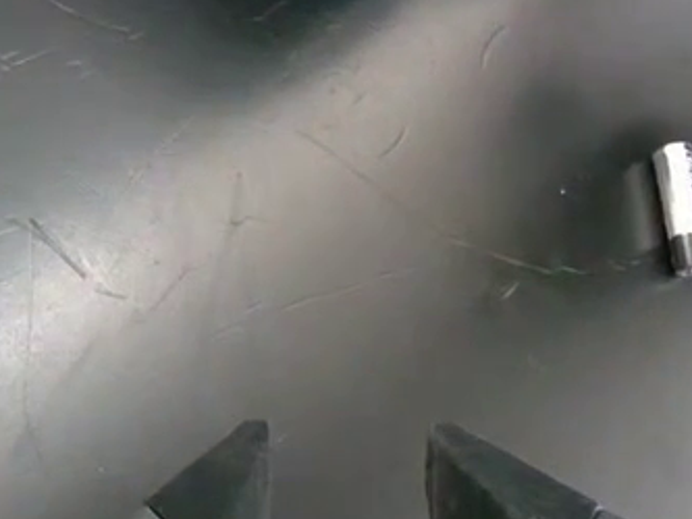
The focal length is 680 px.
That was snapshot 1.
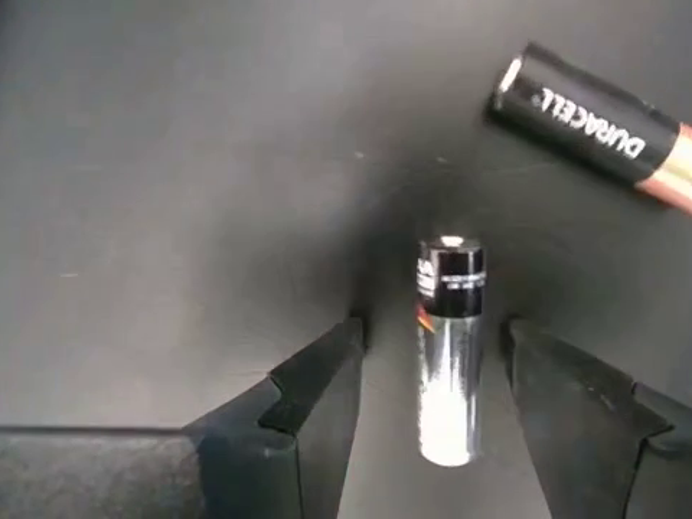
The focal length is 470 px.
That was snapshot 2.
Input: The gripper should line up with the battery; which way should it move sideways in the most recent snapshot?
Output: right
